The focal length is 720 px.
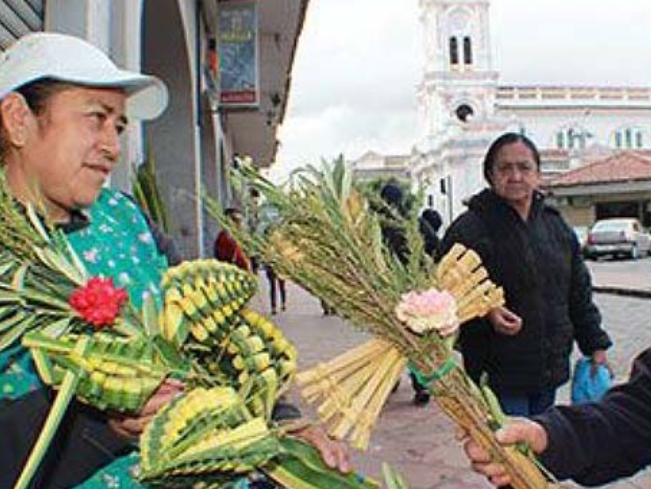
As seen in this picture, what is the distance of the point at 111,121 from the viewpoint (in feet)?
4.88

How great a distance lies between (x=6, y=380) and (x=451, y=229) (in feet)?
7.46

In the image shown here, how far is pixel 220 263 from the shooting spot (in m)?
1.24

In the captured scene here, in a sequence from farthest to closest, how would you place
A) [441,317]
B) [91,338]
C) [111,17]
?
[111,17], [441,317], [91,338]

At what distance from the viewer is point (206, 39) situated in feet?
32.7

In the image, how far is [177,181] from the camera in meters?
7.82

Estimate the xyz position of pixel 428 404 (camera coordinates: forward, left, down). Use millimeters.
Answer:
(5902, -860, 1330)

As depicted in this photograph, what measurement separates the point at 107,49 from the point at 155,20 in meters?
2.89

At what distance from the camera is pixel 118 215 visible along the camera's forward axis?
158 centimetres

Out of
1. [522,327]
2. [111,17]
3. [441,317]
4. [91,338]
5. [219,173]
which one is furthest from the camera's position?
[219,173]

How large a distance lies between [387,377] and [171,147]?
6622mm

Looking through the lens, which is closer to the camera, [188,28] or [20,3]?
[20,3]

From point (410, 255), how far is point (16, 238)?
31.0 inches

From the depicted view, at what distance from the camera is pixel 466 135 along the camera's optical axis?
192 ft

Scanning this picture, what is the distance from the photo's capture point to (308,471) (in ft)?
3.77

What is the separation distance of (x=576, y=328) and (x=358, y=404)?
2.19m

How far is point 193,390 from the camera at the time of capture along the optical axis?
1049 mm

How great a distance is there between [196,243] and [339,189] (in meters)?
7.12

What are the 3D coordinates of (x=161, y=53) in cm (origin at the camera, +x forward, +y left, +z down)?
(746, 164, -192)

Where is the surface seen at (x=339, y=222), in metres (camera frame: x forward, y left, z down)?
(1.47, -0.03, -0.05)

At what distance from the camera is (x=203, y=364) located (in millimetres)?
1198

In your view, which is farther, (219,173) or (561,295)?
(219,173)

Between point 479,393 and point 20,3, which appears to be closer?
point 479,393
